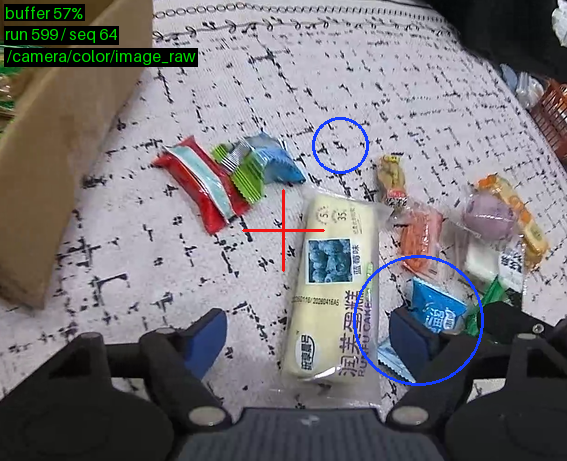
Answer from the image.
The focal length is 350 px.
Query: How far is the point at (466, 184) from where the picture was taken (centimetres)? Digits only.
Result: 28.5
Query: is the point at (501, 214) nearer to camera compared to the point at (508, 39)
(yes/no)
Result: Yes.
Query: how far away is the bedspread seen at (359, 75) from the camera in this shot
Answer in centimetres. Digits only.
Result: 30.2
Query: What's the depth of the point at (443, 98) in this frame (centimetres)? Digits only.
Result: 33.0
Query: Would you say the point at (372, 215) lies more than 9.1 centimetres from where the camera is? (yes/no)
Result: Yes.
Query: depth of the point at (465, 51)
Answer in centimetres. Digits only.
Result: 40.4
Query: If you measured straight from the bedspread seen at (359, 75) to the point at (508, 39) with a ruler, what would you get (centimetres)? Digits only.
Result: 33.2
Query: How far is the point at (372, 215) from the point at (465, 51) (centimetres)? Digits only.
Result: 37.8
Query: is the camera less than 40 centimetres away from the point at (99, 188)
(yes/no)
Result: Yes.
